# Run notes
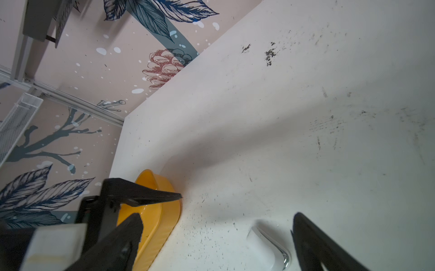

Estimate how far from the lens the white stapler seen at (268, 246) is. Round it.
~0.21 m.

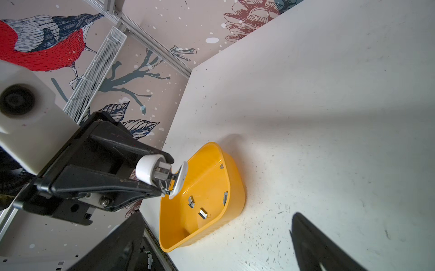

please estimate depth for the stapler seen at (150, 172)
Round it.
~0.12 m.

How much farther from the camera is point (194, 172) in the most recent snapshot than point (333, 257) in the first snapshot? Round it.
0.36 m.

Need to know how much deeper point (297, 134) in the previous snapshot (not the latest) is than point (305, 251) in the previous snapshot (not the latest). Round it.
~0.18 m.

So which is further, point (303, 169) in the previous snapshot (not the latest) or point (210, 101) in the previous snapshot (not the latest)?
Point (210, 101) in the previous snapshot (not the latest).

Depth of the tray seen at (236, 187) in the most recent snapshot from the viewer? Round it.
~0.29 m.

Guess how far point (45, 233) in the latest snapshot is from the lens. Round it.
~0.54 m.

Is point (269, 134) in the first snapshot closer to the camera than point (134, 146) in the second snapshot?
Nope.

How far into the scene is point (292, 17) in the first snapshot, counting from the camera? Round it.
~0.36 m.

